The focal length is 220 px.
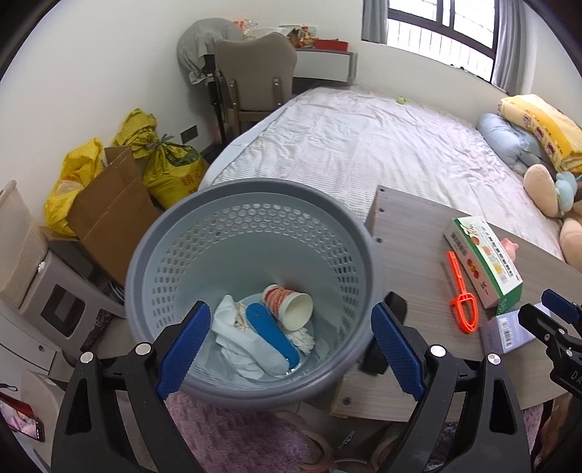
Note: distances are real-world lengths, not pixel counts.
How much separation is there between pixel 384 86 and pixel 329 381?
1.799 meters

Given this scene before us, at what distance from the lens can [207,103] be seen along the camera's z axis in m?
1.335

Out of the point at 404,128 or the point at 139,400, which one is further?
the point at 404,128

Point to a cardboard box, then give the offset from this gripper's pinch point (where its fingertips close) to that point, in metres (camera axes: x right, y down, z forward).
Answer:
(108, 215), offset (-0.719, -0.146, 0.528)

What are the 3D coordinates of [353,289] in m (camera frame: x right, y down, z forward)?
(0.070, 0.053, 0.243)

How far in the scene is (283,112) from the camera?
789 mm

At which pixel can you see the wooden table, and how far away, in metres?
(411, 262), 0.235 metres

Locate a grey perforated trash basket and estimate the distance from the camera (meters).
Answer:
(189, 233), 0.279 meters

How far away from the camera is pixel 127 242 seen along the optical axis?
0.800m

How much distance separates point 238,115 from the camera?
3.885 ft

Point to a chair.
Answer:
(254,80)

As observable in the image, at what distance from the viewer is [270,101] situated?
1.056 meters

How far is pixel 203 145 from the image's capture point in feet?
4.962

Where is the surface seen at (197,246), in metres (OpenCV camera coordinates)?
(-0.134, 0.005, 0.302)

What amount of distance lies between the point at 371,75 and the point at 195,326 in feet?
5.956

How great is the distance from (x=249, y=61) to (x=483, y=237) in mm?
1221

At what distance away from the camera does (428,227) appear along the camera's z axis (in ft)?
0.882

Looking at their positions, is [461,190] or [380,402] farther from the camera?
[461,190]

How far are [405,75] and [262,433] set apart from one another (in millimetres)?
1948

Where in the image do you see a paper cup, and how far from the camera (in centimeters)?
(288,305), 37.1 centimeters

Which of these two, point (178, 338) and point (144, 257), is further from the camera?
point (144, 257)

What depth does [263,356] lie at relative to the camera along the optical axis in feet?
1.075
